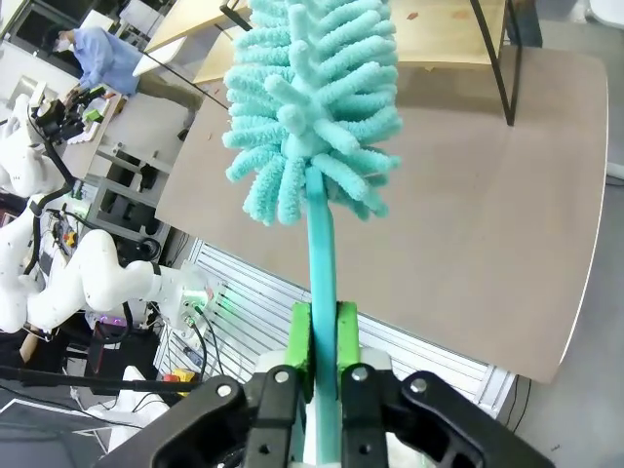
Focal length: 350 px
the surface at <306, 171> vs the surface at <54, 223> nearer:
surface at <306, 171>
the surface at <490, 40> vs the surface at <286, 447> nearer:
surface at <286, 447>
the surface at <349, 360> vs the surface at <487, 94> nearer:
surface at <349, 360>
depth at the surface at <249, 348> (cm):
92
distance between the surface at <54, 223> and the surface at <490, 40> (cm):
308
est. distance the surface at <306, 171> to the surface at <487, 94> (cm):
61
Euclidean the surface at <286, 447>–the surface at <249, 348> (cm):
90
